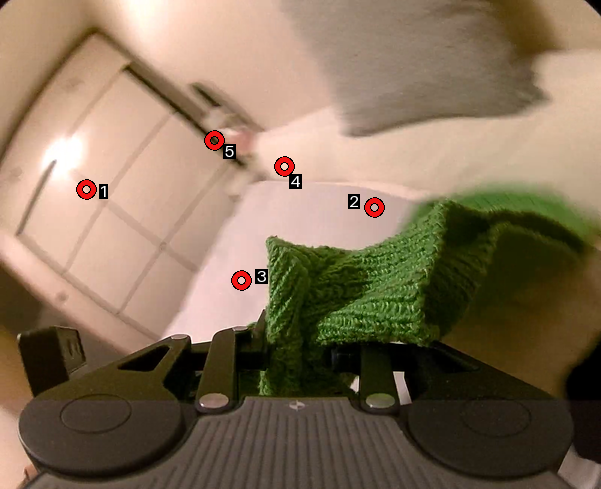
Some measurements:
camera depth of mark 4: 0.97 metres
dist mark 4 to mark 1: 1.79 metres
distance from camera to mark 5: 2.00 metres
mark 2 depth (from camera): 0.51 metres
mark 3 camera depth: 0.76 metres
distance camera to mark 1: 1.70 metres
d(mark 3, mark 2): 0.43 metres
